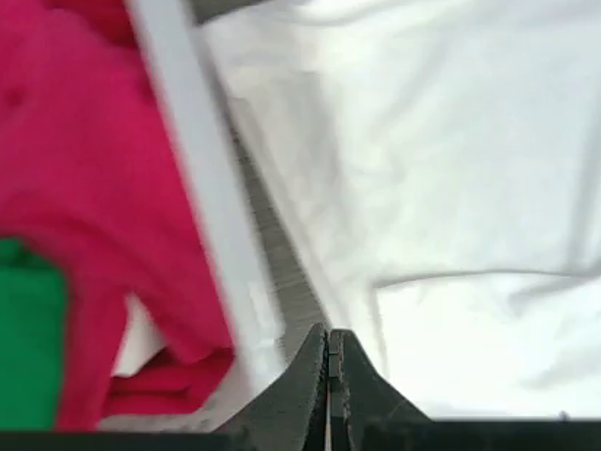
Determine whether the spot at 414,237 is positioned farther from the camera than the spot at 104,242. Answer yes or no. Yes.
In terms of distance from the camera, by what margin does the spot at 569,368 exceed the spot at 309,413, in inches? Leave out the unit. 8.1
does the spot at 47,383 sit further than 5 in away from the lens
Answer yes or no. Yes.
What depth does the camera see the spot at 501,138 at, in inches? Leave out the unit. 11.3
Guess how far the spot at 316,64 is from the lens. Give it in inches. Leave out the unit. 11.6
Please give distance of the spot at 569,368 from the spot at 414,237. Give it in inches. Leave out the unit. 4.3
